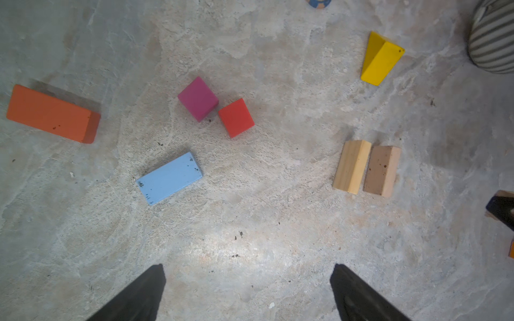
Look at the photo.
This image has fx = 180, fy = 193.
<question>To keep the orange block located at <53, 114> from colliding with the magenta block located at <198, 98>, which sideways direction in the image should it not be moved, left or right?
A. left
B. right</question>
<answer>B. right</answer>
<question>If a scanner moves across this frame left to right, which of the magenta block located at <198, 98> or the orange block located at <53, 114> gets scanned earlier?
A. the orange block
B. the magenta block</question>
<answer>A. the orange block</answer>
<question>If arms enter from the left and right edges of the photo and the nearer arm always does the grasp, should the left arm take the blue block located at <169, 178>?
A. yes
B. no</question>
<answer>A. yes</answer>
